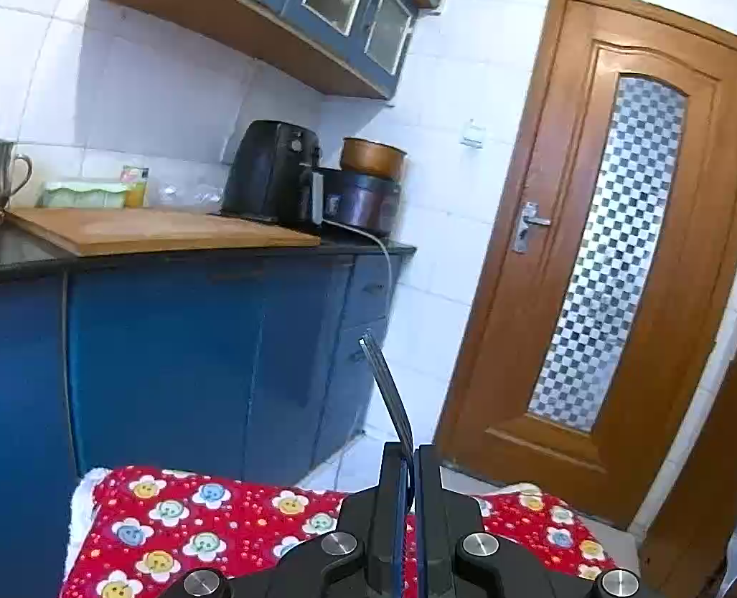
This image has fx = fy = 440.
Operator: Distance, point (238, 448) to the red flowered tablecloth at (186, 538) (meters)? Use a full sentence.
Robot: Between point (238, 448) and the red flowered tablecloth at (186, 538), the distance is 0.66 metres.
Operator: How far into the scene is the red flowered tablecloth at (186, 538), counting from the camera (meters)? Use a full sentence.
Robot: The range from the camera to the red flowered tablecloth at (186, 538) is 0.35 metres.
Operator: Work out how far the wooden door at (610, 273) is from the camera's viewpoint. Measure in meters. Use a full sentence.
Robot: The distance between the camera and the wooden door at (610, 273) comes out to 1.33 metres.
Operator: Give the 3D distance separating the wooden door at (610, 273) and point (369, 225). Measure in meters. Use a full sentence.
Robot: A straight line from the wooden door at (610, 273) to point (369, 225) would be 0.82 metres long.
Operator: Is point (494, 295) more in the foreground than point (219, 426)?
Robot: No
